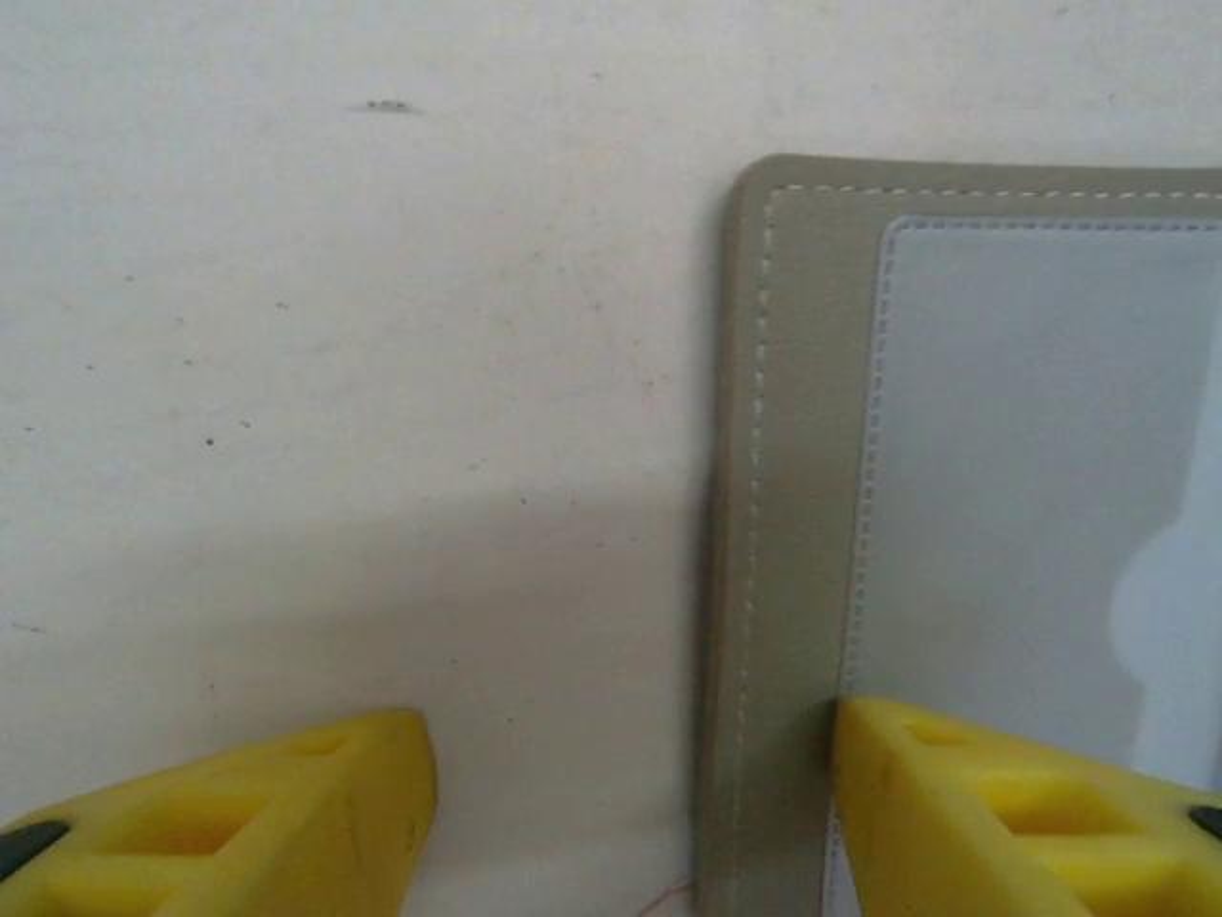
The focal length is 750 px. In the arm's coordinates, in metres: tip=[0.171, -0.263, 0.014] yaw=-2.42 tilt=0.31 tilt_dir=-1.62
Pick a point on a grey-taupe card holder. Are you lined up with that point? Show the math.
Grey-taupe card holder: at (969, 514)
Going straight down, the gripper lands at: (624, 736)
Offset right in the picture ≈ 0.044 m
Offset up in the picture ≈ 0.027 m
Picture right, in the arm's axes = (cos(yaw), sin(yaw)) = (cos(-2.42), sin(-2.42)) = (-0.751, -0.661)
Picture up, in the arm's axes = (-sin(yaw), cos(yaw)) = (0.661, -0.751)
Move = offset right · picture right + offset up · picture up = 0.044 · (-0.751, -0.661) + 0.027 · (0.661, -0.751) = (-0.015, -0.049) m
New position = tip + move = (0.171, -0.263) + (-0.015, -0.049) = (0.156, -0.312) m
Length of the move = √((-0.015)² + (-0.049)²) = 0.051 m
Lined up (within 0.02 m)? 0.051 ≥ 0.02, so no
